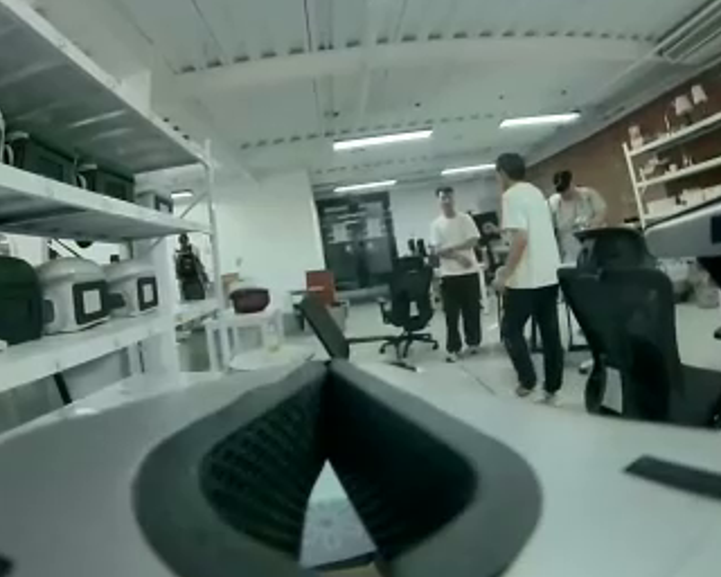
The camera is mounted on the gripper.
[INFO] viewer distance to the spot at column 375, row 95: 3.3 m
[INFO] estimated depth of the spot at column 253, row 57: 2.2 m
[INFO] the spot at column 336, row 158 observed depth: 4.9 m
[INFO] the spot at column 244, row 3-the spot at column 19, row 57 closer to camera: the spot at column 19, row 57
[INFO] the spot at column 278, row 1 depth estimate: 1.6 m
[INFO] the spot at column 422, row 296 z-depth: 3.7 m
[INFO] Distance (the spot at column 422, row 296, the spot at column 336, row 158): 2.6 m
